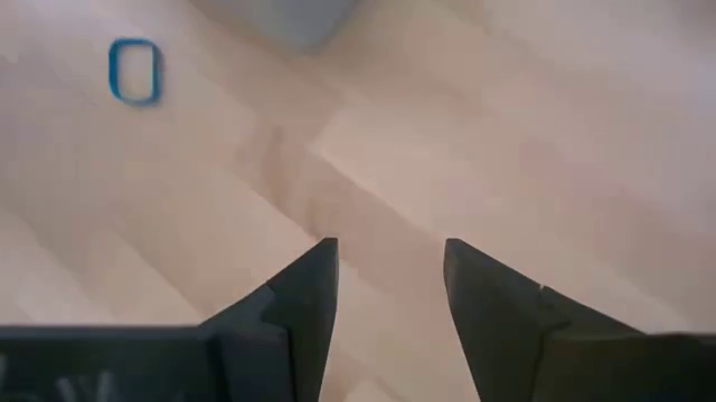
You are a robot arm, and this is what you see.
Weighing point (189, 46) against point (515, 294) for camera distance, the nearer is point (515, 294).
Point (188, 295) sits 0.263m from the camera.
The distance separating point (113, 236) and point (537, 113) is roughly 0.324m.
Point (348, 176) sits 0.255m from the camera.
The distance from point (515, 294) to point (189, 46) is 0.320m.
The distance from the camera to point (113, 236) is 0.283m.
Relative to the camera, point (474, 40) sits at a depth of 0.253m.
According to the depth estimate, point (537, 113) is 0.237m from the camera.
